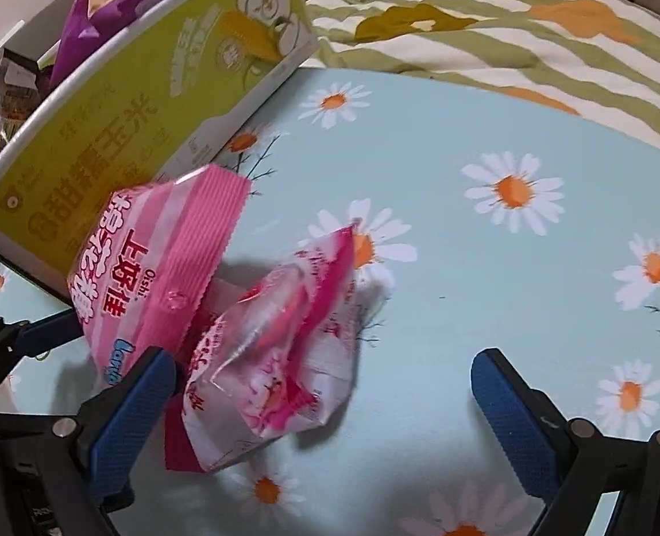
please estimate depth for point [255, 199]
8.4 in
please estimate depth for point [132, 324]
4.9 in
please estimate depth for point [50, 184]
5.4 in
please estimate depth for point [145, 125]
6.8 in
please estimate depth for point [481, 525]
4.1 in
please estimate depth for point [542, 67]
18.1 in
